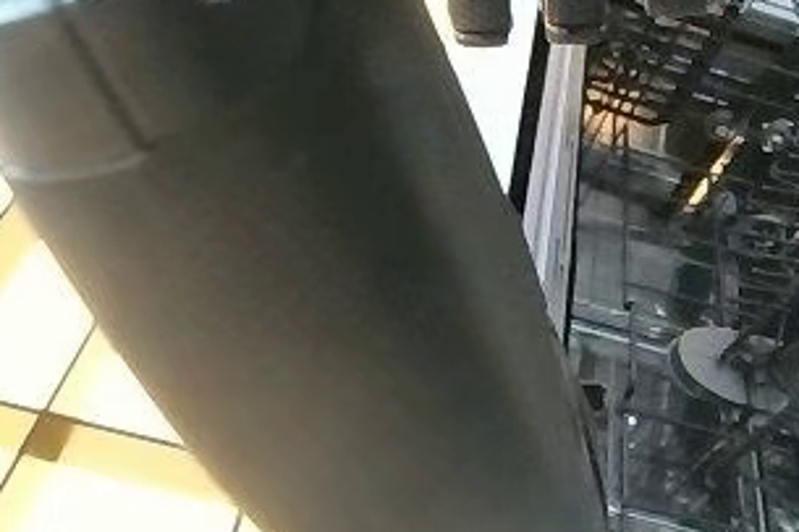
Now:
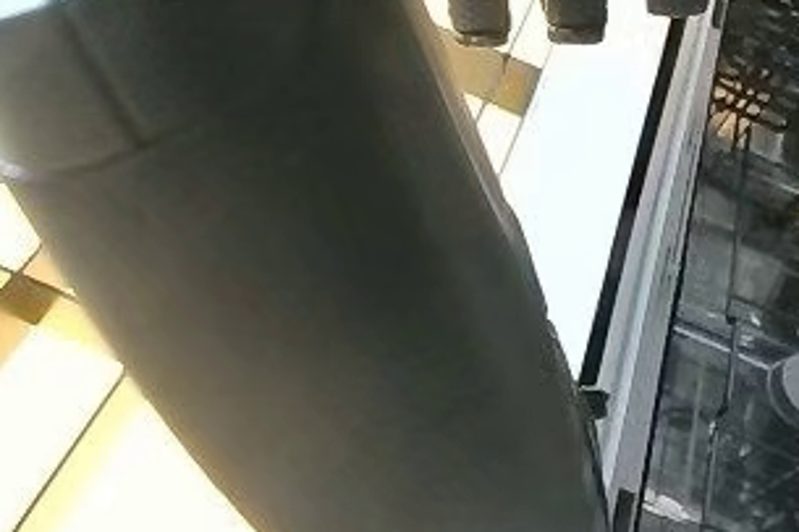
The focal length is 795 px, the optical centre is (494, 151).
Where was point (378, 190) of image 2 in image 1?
on the gripper
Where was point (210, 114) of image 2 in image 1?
on the gripper
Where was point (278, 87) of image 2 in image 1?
on the gripper
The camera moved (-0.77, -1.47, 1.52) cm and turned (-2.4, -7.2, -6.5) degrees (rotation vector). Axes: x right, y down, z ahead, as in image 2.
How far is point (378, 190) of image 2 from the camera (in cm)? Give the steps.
Match in image 1: it moves with the camera, so can't triangulate
Estimated depth ~ 5.7 cm
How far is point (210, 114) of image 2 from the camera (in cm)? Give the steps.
Match in image 1: it moves with the camera, so can't triangulate
Estimated depth ~ 5.2 cm
